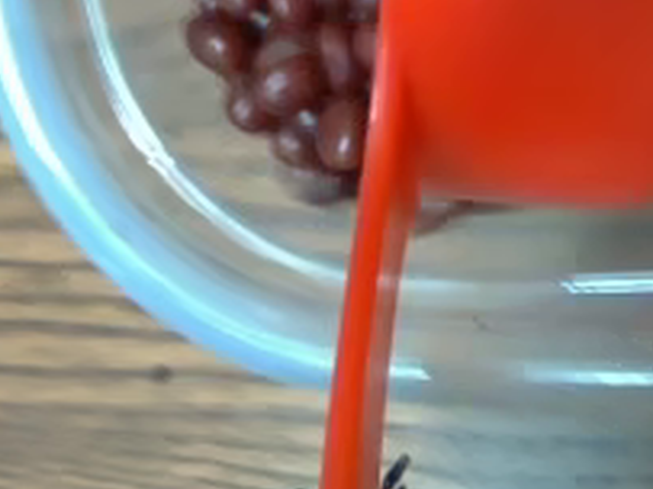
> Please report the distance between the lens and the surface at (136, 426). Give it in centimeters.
20.1 cm
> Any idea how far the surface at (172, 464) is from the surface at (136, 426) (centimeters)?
1.0 cm
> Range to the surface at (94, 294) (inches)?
7.7 in
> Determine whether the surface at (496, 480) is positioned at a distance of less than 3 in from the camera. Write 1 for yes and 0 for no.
0
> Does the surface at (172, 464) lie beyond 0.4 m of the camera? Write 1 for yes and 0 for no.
0
